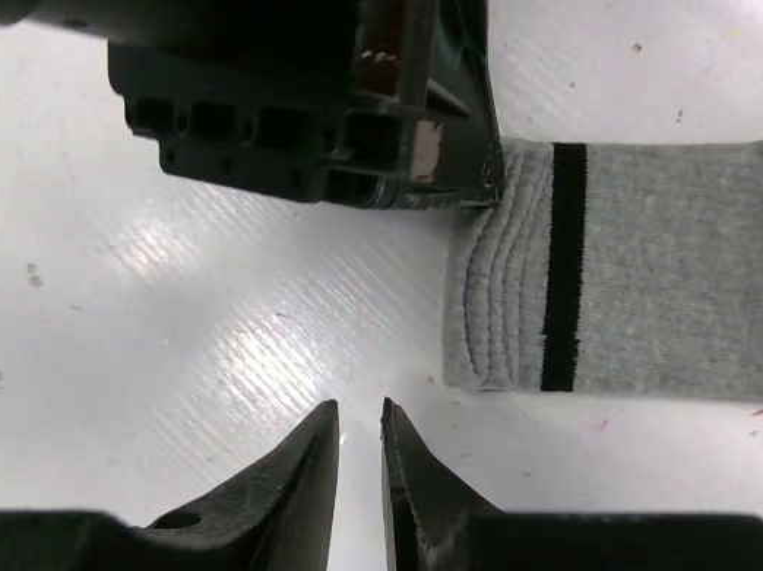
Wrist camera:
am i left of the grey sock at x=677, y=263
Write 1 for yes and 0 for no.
1
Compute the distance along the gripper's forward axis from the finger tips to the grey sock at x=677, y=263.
~57 mm.
